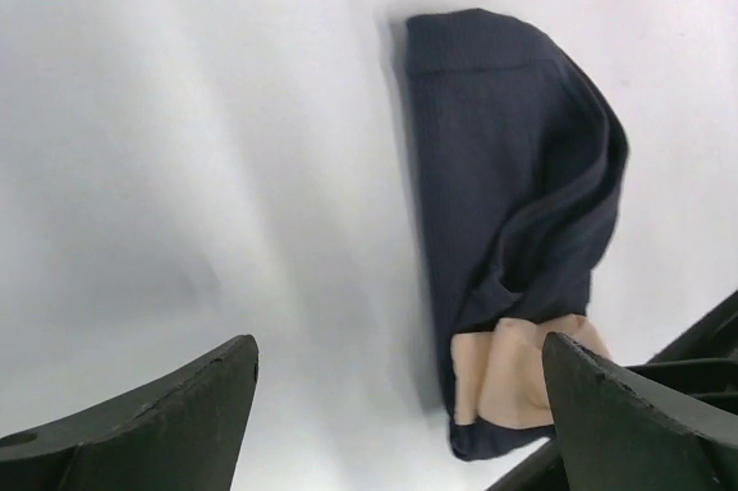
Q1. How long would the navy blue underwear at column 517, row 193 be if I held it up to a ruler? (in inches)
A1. roughly 6.6 inches

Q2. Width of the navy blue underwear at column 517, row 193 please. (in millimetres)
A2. roughly 84 millimetres

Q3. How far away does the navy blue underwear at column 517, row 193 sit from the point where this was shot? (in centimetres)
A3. roughly 20.8 centimetres

